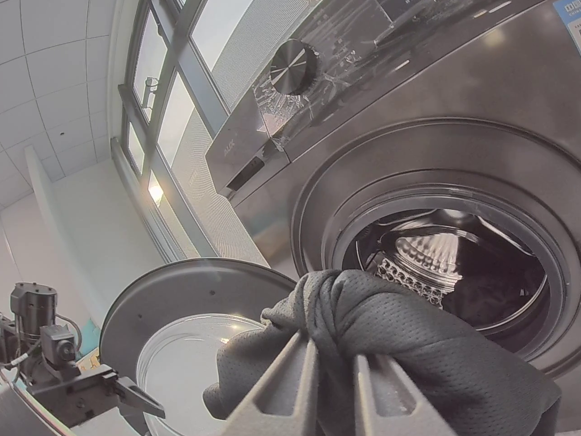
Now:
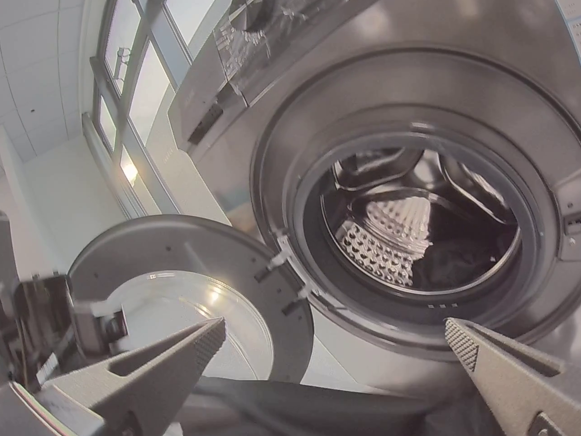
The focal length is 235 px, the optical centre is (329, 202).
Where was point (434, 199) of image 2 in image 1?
[462, 234]
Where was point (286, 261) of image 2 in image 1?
hidden
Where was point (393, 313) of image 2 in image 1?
hidden
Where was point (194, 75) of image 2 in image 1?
[233, 125]
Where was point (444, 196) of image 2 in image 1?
[472, 232]
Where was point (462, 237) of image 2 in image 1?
[491, 273]
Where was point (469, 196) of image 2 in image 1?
[497, 232]
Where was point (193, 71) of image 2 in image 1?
[232, 121]
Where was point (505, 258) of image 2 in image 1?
[533, 299]
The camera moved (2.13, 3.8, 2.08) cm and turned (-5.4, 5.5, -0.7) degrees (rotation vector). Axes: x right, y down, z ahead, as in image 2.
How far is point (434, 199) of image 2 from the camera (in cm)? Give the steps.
Match in image 1: (462, 234)
Lens distortion: too large to triangulate
Depth by eye: about 52.5 cm
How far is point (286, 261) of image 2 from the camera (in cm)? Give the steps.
Match in image 1: hidden, so can't triangulate
Depth by eye: about 39.6 cm
